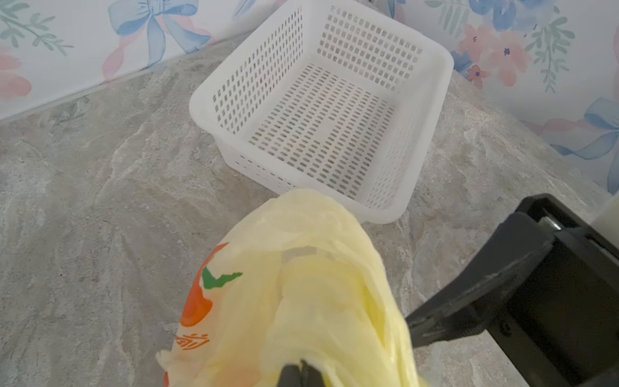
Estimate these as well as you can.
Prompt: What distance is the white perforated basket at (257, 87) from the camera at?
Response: 19.7 inches

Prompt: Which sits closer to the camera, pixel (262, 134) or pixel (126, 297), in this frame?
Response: pixel (126, 297)

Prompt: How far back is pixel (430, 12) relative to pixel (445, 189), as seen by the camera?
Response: 7.7 inches

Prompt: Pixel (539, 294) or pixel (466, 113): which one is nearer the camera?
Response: pixel (539, 294)

